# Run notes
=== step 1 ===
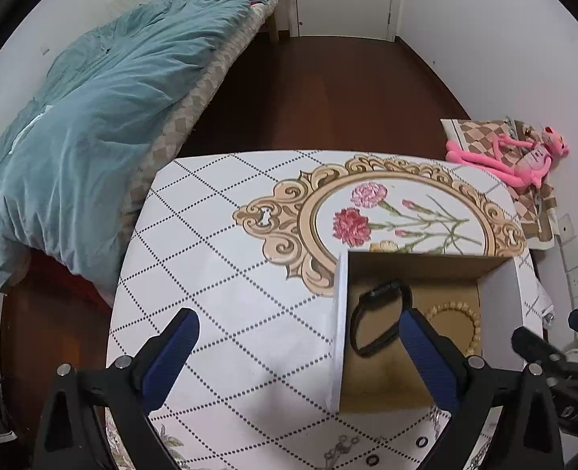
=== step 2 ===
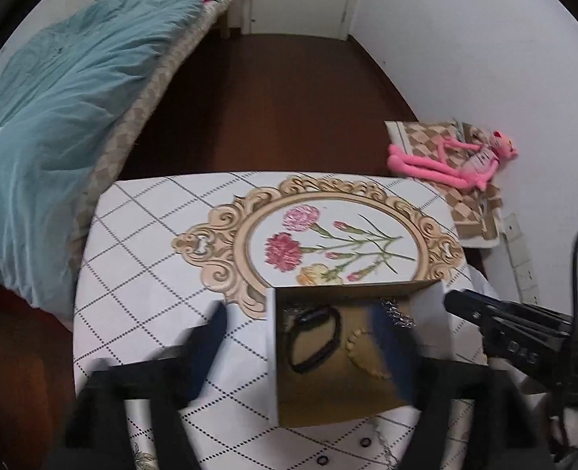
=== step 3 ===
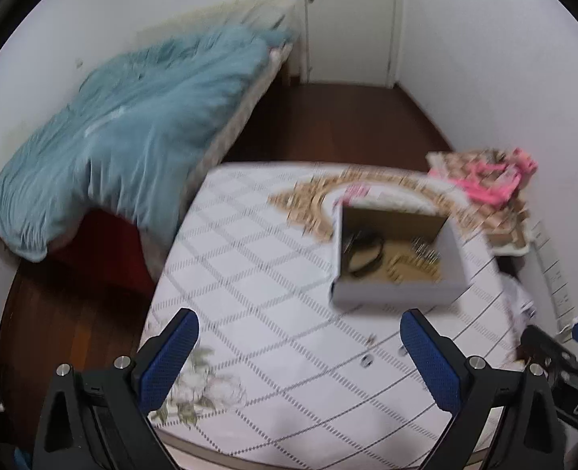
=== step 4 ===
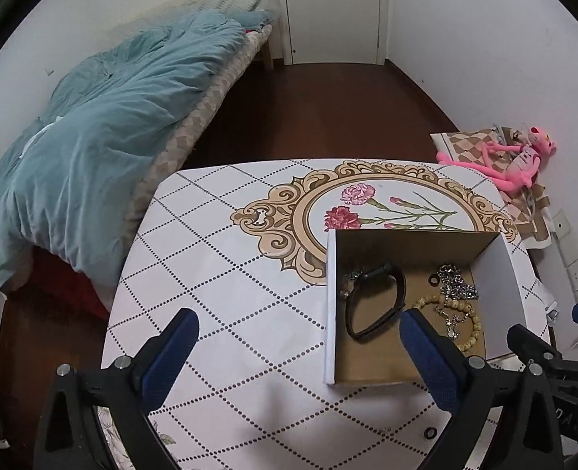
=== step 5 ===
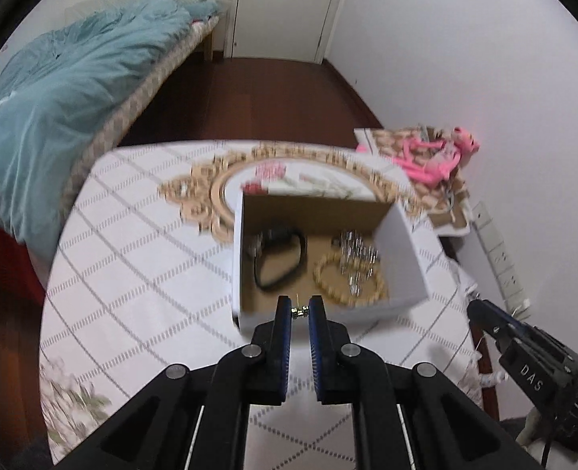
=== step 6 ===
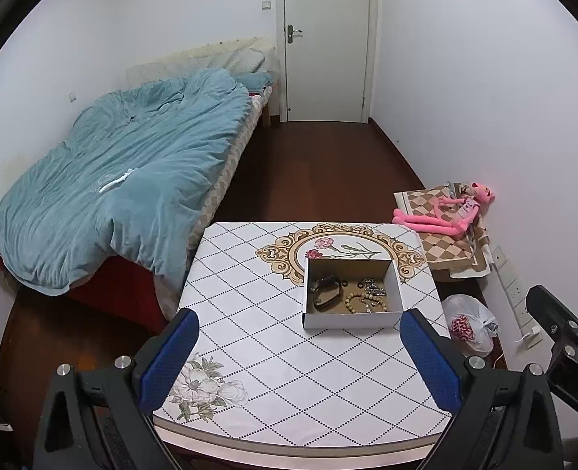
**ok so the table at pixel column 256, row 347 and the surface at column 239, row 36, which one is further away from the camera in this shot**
From the camera's viewpoint, the farther of the table at pixel column 256, row 347 and the surface at column 239, row 36 is the surface at column 239, row 36.

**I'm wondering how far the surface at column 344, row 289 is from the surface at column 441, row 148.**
A straight line from the surface at column 441, row 148 to the surface at column 344, row 289 would be 1.126 metres long.

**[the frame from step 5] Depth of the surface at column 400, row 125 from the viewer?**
The camera is separated from the surface at column 400, row 125 by 1.087 metres.

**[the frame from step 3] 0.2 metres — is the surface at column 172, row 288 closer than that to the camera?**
No.

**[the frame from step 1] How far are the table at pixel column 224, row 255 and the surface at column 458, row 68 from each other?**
The actual distance between the table at pixel column 224, row 255 and the surface at column 458, row 68 is close to 1.476 metres.

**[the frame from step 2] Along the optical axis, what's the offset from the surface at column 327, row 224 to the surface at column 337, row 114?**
The surface at column 337, row 114 sits deeper in the scene than the surface at column 327, row 224, by 0.790 metres.

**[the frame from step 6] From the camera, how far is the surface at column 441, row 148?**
From where the picture was taken, the surface at column 441, row 148 is about 1.111 metres away.

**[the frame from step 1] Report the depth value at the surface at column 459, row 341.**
Measured from the camera, the surface at column 459, row 341 is 0.192 metres away.

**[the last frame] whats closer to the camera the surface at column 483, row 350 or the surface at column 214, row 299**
Between the surface at column 483, row 350 and the surface at column 214, row 299, the one closer to the camera is the surface at column 214, row 299.

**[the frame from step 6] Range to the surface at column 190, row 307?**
The surface at column 190, row 307 is at a depth of 0.470 metres.

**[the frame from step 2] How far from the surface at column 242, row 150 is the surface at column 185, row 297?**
distance from the surface at column 185, row 297 to the surface at column 242, row 150 is roughly 0.792 metres

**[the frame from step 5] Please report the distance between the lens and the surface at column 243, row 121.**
The estimated depth of the surface at column 243, row 121 from the camera is 1.162 metres.

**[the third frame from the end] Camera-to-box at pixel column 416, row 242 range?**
By my estimate, the box at pixel column 416, row 242 is 0.198 metres from the camera.

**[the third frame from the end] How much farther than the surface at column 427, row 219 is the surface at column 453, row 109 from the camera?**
Depth-wise, the surface at column 453, row 109 exceeds the surface at column 427, row 219 by 0.712 metres.

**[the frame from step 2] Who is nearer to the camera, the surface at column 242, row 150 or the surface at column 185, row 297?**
Looking at the surface at column 242, row 150 and the surface at column 185, row 297, what sits nearer the lens is the surface at column 185, row 297.

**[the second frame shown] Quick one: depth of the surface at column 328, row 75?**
Relative to the camera, the surface at column 328, row 75 sits at a depth of 1.285 metres.

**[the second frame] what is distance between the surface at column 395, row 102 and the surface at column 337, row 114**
As the crow flies, the surface at column 395, row 102 to the surface at column 337, row 114 is 0.449 metres.

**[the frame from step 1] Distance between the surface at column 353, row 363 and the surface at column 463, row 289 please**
The segment joining the surface at column 353, row 363 and the surface at column 463, row 289 has a length of 0.144 metres.

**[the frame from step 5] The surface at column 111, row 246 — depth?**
The estimated depth of the surface at column 111, row 246 from the camera is 0.244 metres.

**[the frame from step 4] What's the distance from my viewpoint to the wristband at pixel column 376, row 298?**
The wristband at pixel column 376, row 298 has a depth from the camera of 0.225 metres.

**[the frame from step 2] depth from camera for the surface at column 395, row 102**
The surface at column 395, row 102 appears at a camera distance of 1.211 metres.

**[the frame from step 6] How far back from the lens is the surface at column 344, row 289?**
From the lens, the surface at column 344, row 289 is about 0.493 metres away.

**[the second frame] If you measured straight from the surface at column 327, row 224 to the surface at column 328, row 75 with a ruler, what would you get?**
The segment joining the surface at column 327, row 224 and the surface at column 328, row 75 has a length of 1.396 metres.

